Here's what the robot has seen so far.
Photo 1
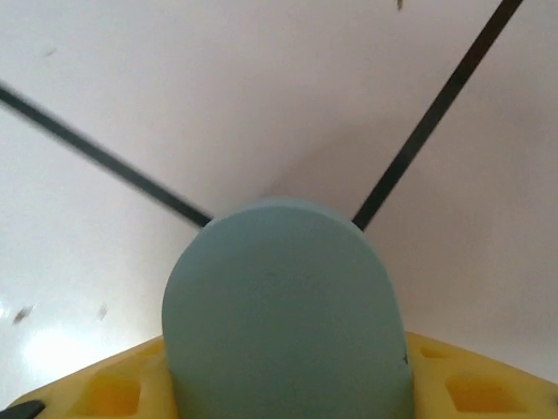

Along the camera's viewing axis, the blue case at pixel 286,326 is 69 mm out.
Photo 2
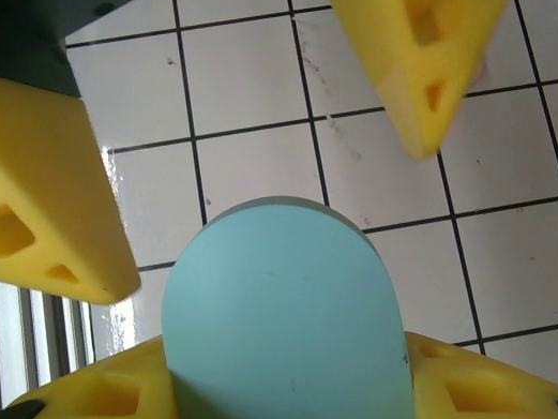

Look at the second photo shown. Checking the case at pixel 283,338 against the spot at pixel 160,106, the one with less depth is the case at pixel 283,338.
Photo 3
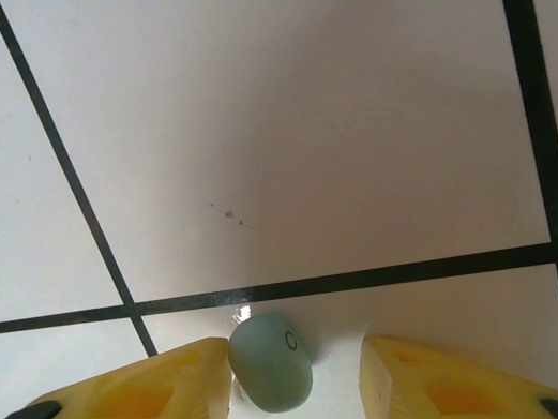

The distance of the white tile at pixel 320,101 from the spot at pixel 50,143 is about 69 mm.
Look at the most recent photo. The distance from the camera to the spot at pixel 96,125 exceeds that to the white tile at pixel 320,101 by 20 mm.
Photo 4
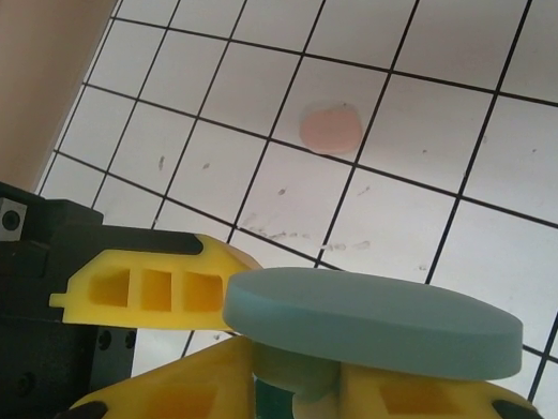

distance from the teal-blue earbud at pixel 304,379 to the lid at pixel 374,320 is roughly 23 mm
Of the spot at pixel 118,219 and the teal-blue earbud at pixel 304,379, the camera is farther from the spot at pixel 118,219.
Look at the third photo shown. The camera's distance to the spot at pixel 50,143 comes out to 103 mm.
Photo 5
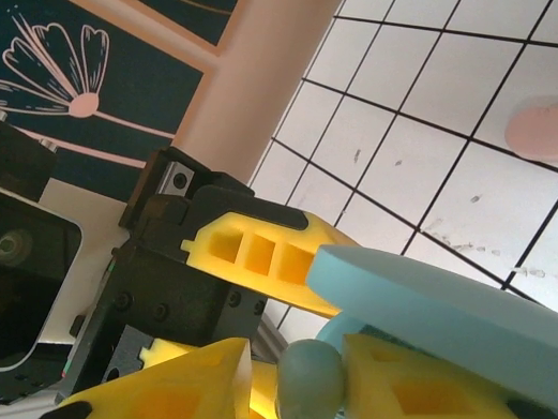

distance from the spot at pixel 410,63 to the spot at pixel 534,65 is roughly 141 mm
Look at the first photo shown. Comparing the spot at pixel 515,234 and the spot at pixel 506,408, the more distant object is the spot at pixel 515,234.
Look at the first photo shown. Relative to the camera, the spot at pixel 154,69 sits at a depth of 93 mm.
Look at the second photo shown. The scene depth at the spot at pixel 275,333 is 69 mm.
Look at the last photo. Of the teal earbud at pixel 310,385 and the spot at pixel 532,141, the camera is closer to the teal earbud at pixel 310,385.
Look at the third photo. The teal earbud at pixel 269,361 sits 86 mm from the camera.
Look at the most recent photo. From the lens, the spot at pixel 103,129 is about 602 mm away.
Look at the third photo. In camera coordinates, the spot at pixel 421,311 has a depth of 83 mm.
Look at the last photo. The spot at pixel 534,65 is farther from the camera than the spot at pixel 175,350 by 224 mm.
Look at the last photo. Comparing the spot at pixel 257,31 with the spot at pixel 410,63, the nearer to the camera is the spot at pixel 410,63.
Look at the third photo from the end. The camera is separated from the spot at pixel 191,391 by 67 mm.
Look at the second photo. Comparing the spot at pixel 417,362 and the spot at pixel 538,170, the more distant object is the spot at pixel 538,170.
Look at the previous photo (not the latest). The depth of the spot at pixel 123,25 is 572 mm.
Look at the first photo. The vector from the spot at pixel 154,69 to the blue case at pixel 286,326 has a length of 62 mm.
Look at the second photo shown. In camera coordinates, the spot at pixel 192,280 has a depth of 70 mm.
